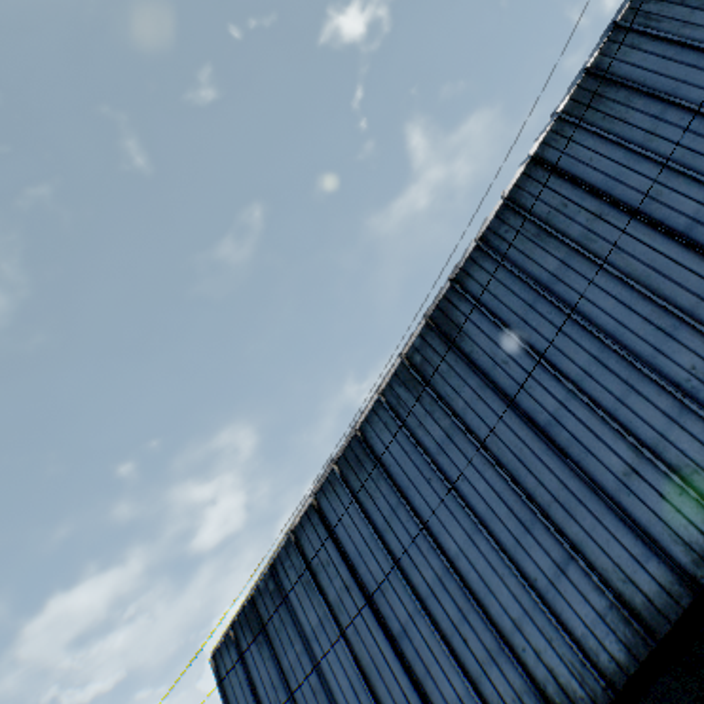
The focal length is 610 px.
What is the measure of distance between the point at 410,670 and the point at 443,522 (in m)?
3.77

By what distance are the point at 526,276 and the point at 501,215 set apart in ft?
6.99

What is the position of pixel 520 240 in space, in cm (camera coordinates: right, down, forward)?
(483, -318, 1647)

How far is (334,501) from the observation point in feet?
67.2

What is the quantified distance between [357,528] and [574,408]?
8020 mm

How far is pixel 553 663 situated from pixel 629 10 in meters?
16.4

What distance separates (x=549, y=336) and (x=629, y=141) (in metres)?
5.46

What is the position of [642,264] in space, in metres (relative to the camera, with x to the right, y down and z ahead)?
(7.02, -2.09, 13.84)

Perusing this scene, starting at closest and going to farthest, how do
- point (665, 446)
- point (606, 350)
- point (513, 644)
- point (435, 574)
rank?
1. point (665, 446)
2. point (606, 350)
3. point (513, 644)
4. point (435, 574)

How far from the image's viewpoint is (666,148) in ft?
44.8

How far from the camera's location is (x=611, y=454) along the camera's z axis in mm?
13973

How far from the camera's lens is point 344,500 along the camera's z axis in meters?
20.2

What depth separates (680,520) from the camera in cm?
1277

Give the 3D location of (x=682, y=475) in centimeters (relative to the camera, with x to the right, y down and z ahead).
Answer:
(703, 255, 1281)

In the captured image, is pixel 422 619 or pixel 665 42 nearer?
pixel 665 42

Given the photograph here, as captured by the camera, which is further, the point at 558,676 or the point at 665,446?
the point at 558,676

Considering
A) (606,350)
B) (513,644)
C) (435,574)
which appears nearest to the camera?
(606,350)

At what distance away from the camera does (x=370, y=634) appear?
733 inches

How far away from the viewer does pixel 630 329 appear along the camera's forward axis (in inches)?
547

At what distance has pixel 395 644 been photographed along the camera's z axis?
17.9m

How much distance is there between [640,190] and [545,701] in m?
11.9

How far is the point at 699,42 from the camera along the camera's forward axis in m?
13.3
